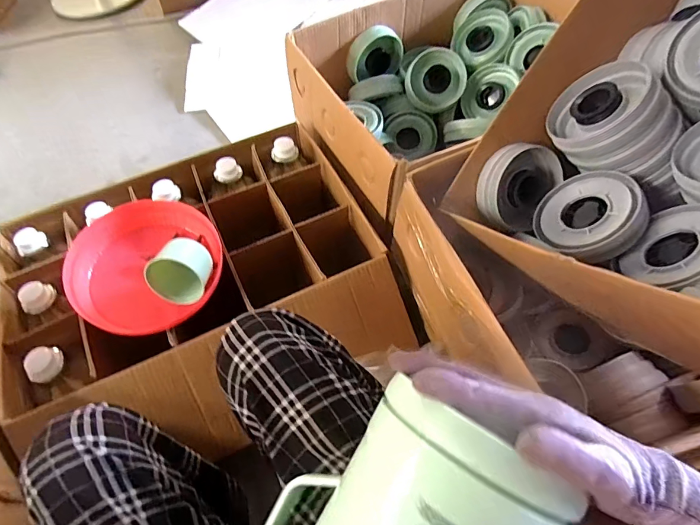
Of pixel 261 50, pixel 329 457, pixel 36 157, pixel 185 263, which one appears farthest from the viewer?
pixel 261 50

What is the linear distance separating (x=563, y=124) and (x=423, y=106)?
0.378 m

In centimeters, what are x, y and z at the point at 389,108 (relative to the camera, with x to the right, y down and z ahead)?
(9.3, -38.0, 102.2)

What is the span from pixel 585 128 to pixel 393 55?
1.699ft

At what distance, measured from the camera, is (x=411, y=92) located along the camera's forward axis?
976mm

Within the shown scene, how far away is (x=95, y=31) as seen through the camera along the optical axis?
154.0cm

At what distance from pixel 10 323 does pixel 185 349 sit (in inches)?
11.66

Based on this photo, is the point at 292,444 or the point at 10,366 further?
the point at 10,366

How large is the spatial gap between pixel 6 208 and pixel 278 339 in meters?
1.102

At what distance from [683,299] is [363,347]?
42.0cm

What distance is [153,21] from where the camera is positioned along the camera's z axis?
158.5 cm

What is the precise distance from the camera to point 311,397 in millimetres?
361

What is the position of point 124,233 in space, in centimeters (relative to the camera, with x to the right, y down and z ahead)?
(-37.2, -4.7, 64.5)

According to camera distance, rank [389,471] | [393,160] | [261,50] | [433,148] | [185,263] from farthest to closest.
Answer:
1. [261,50]
2. [433,148]
3. [393,160]
4. [185,263]
5. [389,471]

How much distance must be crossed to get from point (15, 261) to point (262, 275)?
451mm

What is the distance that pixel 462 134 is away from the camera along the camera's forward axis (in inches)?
37.93

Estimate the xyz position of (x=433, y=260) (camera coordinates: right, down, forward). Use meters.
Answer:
(0.116, -0.003, 0.594)

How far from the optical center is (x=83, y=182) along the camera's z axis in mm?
1108

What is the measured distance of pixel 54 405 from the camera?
0.521m

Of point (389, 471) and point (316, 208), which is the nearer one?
point (389, 471)

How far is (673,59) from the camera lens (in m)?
0.601

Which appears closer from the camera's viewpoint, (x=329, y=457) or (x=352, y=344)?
(x=329, y=457)

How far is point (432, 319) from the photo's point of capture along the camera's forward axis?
26.53 inches
